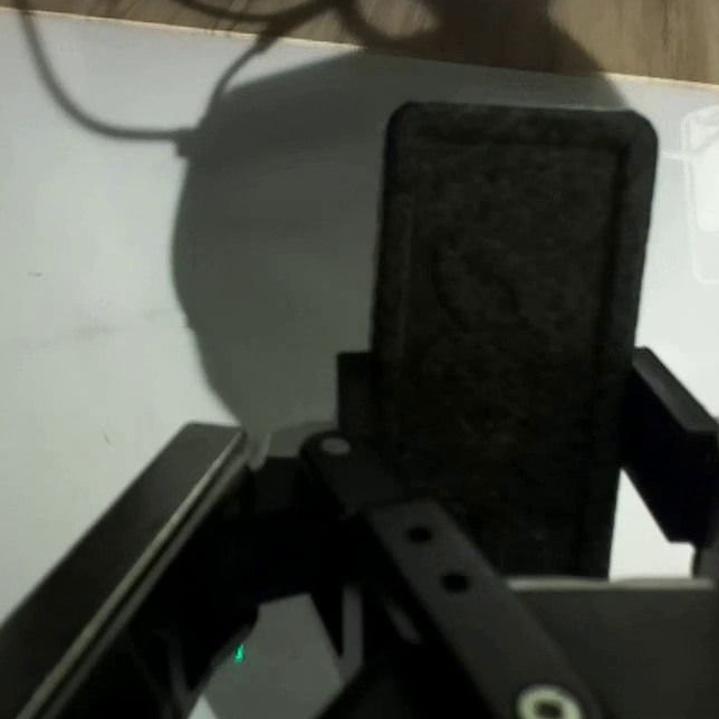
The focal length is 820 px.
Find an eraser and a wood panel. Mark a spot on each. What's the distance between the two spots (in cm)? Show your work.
Eraser: at (508, 307), depth ≈ 15.2 cm
Wood panel: at (653, 10), depth ≈ 67.4 cm
Difference in the image plane ≈ 33.1 cm
Depth difference = 67.4 - 15.2 = 52.2 cm
Straight-line distance = sqrt(difference in the image plane^2 + depth difference^2) = sqrt(33.1^2 + 52.2^2) = 61.8 cm
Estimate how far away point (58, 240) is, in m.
0.432
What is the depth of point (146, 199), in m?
0.462
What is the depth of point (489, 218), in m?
0.152
